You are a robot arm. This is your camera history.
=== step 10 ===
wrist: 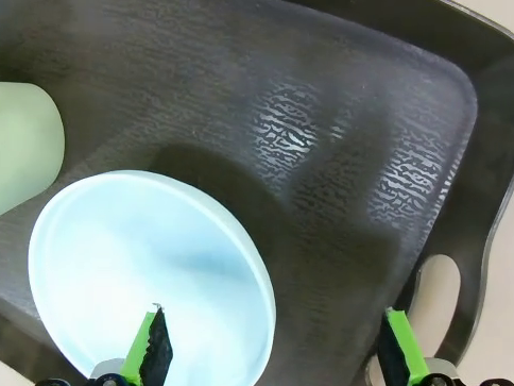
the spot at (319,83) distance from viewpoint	16.3 centimetres.
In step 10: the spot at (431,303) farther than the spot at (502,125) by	4.2 centimetres.
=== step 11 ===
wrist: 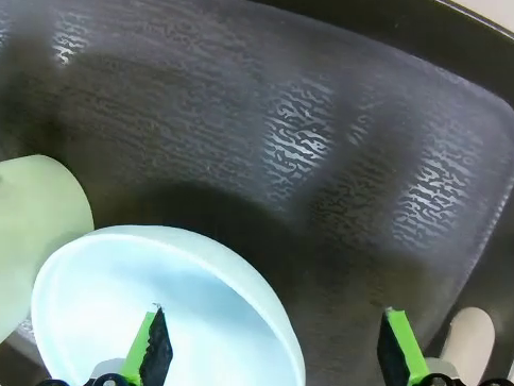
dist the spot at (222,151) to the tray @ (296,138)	3.1 centimetres.
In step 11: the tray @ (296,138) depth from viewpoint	14.8 centimetres.
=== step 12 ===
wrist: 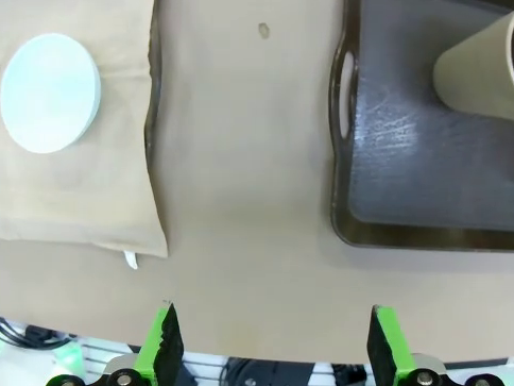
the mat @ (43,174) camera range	37.9 centimetres.
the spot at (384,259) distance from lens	39.0 centimetres.
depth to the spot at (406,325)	40.5 centimetres.
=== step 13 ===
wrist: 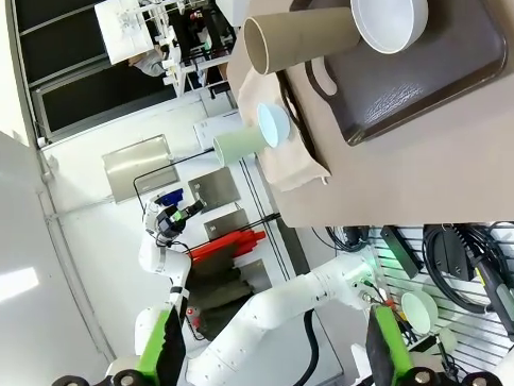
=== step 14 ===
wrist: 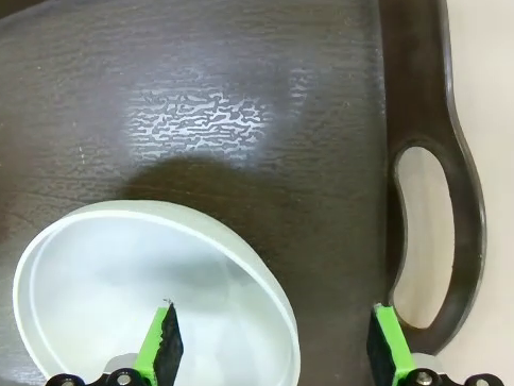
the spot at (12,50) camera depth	14.8 centimetres.
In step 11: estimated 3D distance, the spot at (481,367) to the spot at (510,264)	6.9 centimetres.
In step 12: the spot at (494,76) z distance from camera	21.5 centimetres.
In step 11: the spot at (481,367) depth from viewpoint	16.0 centimetres.
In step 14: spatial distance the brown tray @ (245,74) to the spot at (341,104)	4.0 centimetres.
